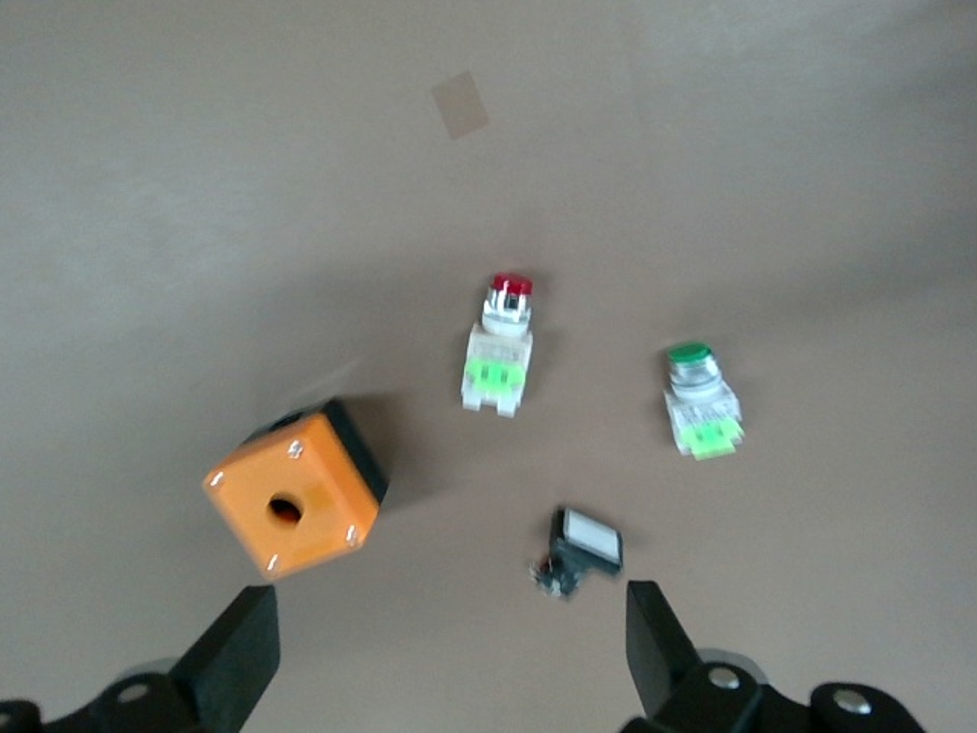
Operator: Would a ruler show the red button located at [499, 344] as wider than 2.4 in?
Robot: no
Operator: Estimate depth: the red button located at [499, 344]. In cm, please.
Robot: ~34.6 cm
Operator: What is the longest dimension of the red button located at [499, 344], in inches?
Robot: ~3.2 in
